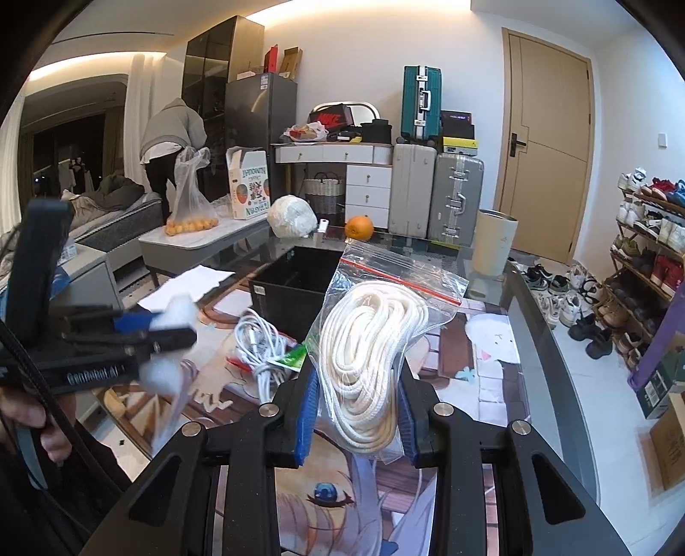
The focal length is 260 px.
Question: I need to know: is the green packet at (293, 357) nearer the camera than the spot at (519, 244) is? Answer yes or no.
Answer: yes

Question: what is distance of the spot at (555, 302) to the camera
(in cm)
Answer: 106.6 cm, roughly.

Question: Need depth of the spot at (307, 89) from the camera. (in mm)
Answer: It's roughly 1925 mm from the lens.

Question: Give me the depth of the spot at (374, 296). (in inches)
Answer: 5.4 in.

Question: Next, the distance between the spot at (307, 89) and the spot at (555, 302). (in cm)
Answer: Roughly 266.8 cm in a straight line.

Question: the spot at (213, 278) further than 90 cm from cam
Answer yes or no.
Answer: no

